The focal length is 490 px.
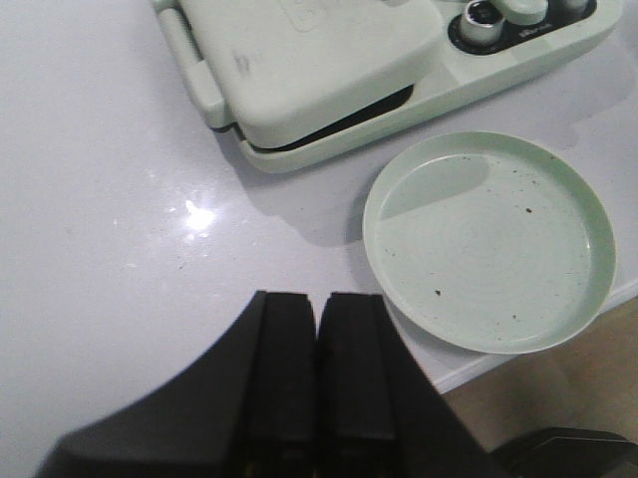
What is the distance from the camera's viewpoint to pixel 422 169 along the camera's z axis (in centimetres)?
41.3

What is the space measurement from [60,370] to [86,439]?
1.144 feet

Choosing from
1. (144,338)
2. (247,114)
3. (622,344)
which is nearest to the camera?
(247,114)

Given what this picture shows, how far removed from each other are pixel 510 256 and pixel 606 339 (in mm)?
903

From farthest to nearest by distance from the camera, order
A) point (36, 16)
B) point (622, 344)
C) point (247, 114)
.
point (622, 344) > point (36, 16) > point (247, 114)

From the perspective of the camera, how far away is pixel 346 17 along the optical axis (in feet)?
1.153

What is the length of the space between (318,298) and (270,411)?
0.301m

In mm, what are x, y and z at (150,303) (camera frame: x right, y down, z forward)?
(-131, 67, 380)

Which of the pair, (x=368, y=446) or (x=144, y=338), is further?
(x=144, y=338)

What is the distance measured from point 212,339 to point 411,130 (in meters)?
0.245

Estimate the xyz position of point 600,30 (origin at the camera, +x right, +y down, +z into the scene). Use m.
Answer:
(0.229, -0.152, 0.401)

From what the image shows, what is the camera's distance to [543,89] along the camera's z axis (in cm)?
45.0

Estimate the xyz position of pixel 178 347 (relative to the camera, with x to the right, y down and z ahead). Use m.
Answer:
(-0.104, 0.096, 0.363)

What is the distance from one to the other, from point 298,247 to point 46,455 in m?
0.227

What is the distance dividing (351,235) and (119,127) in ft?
0.798

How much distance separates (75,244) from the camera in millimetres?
406

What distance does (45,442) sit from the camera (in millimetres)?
340

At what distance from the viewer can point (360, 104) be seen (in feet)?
1.163

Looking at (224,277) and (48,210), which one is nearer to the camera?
(224,277)

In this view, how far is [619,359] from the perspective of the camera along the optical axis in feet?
3.517

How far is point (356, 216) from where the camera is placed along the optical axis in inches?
15.97

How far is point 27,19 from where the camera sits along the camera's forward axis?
534mm
